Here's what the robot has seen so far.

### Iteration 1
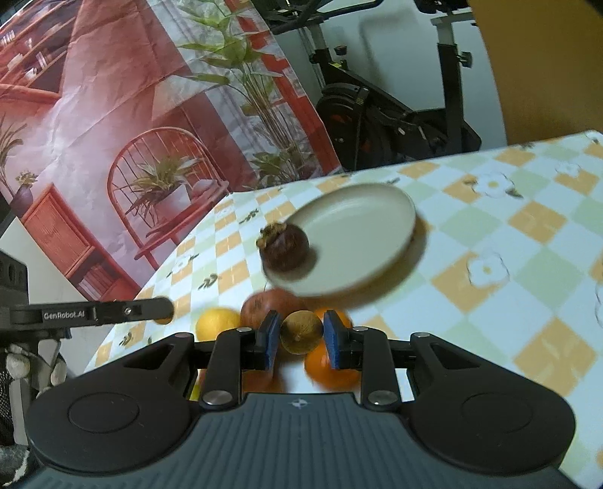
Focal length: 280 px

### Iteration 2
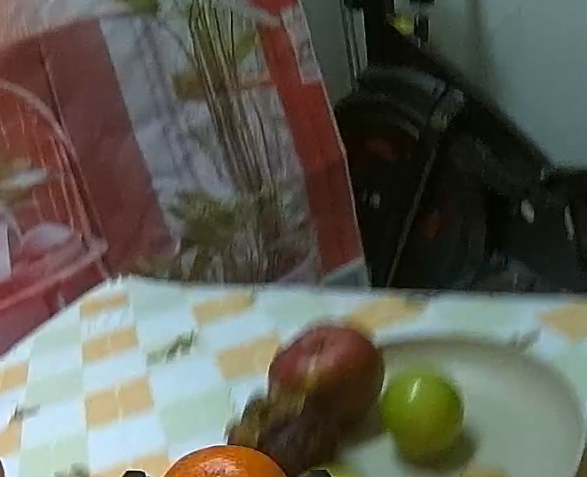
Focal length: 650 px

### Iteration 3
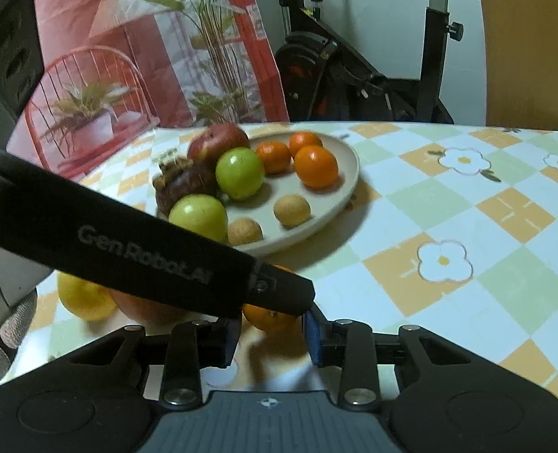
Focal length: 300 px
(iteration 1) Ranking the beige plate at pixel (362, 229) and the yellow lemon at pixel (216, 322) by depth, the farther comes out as the beige plate.
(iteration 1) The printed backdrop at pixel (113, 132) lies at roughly 28 inches from the camera.
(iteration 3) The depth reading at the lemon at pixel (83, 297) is 7 inches.
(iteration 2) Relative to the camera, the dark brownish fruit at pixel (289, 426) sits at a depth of 12 inches.
